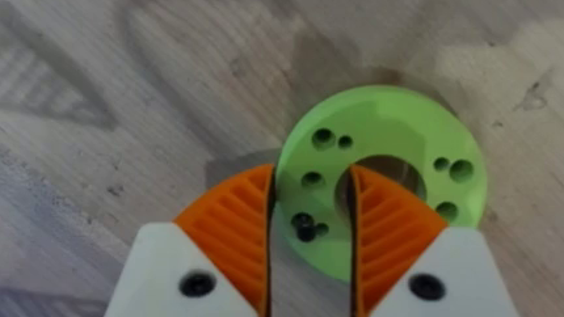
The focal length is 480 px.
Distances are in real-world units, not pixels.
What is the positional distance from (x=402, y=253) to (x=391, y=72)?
0.084 m

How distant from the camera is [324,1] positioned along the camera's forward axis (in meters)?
0.193

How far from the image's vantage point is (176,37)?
0.656ft

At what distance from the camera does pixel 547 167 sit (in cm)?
21.5

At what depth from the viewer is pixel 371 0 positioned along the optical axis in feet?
0.631

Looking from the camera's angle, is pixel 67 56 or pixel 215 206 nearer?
pixel 215 206

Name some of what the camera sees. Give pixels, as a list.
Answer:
- bright-green disc (384, 119)

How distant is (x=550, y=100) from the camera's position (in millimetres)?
204

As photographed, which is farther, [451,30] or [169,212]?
[169,212]

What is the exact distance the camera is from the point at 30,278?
0.243 metres

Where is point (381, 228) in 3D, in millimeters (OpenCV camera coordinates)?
(34, 24, 162)

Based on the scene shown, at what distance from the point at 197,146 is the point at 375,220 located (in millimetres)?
91

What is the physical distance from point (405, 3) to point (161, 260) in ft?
0.444

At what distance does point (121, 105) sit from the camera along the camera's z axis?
8.30 inches

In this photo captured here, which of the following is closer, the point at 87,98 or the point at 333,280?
the point at 87,98

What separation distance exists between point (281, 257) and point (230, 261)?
88mm

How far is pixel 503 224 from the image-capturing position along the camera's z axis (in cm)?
22.6

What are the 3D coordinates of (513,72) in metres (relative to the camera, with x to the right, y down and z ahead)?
(0.099, -0.037, 0.200)
